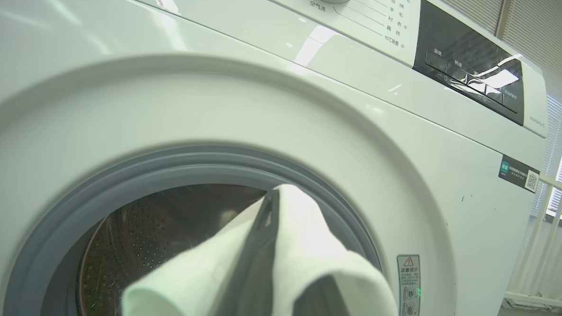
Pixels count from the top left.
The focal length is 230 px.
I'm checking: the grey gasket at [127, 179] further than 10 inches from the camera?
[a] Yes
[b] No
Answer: [b] No
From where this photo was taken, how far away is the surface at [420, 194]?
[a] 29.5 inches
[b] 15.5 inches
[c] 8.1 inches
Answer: [c] 8.1 inches
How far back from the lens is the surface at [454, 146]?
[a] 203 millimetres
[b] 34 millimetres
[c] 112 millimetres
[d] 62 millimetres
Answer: [a] 203 millimetres
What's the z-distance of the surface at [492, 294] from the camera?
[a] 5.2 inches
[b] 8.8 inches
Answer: [b] 8.8 inches
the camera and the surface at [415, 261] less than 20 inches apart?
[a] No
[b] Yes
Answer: [b] Yes
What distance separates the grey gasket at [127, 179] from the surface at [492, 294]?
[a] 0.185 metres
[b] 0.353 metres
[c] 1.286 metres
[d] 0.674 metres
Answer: [b] 0.353 metres
